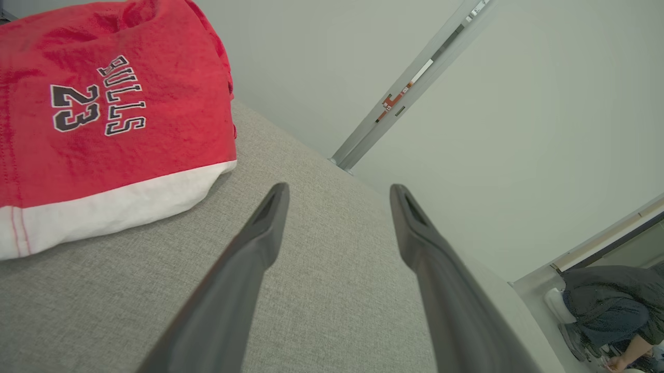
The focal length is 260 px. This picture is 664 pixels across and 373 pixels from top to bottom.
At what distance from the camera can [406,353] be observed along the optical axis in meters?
0.263

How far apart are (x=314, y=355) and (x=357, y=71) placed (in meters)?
0.632

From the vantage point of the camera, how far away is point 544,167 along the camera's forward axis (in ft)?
2.606

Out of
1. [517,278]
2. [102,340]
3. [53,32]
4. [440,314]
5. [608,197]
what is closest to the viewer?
[440,314]

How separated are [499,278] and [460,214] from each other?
0.969ft

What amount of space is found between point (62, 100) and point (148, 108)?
2.20 inches

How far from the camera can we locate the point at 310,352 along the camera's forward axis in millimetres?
206

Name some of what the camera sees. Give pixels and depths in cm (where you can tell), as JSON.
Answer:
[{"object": "garment", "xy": [104, 113], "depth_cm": 17.5}, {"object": "person", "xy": [612, 311]}]

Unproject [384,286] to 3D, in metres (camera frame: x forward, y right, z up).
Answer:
(0.310, 0.065, -0.134)

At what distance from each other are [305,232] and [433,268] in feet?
0.761

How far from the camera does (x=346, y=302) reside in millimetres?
261

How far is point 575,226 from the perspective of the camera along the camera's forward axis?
3.019ft

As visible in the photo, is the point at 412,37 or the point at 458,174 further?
the point at 458,174

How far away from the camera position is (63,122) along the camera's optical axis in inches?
6.69

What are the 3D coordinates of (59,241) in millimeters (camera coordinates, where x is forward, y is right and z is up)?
(148, -168, -39)

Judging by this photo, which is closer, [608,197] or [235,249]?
[235,249]

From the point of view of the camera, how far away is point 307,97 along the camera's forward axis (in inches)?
27.67

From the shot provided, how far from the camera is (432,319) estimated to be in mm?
66
